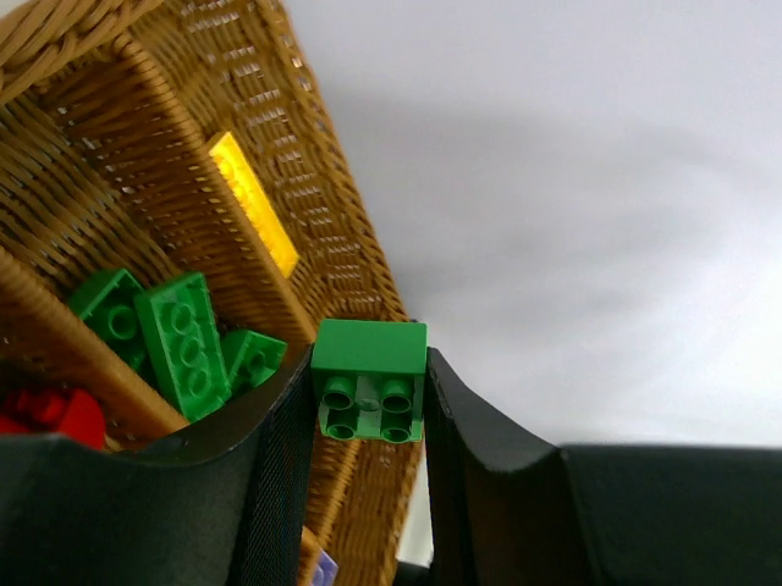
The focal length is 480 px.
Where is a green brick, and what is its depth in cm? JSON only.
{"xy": [253, 354], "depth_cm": 26.0}
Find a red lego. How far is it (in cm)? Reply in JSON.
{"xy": [69, 412], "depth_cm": 16.1}
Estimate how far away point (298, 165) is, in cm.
29.8
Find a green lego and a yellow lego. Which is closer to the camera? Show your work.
Green lego: pixel (368, 365), depth ≈ 12.5 cm
Yellow lego: pixel (226, 153), depth ≈ 25.9 cm
Comparison: 12.5 < 25.9
Closer to the camera: green lego
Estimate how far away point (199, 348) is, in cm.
21.1
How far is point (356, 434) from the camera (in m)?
0.14
